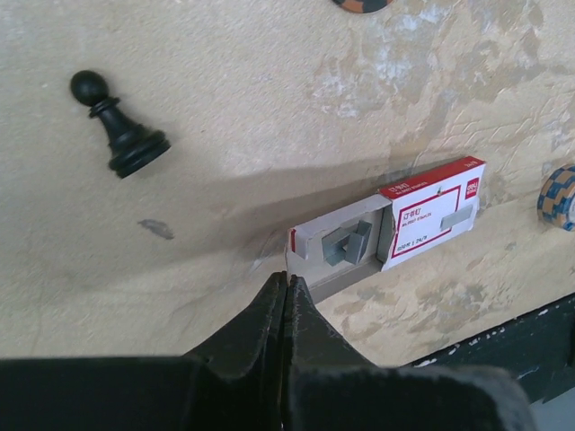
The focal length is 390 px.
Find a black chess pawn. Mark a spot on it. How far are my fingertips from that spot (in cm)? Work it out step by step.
Where the fingertips would meet: at (287, 282), depth ≈ 14.8 cm
Black chess pawn: at (139, 144), depth ≈ 12.0 cm
Ahead = object depth - fingertip depth = 12.0 - 14.8 = -2.8 cm
Right of the fingertips ≈ -4.5 cm
Down from the fingertips ≈ -4.8 cm
Distance = √(ahead² + right² + down²) = √((-2.8)² + (-4.5)² + (-4.8)²) = 7.2 cm
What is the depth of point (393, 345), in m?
0.244
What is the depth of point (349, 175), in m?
0.177
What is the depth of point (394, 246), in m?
0.174
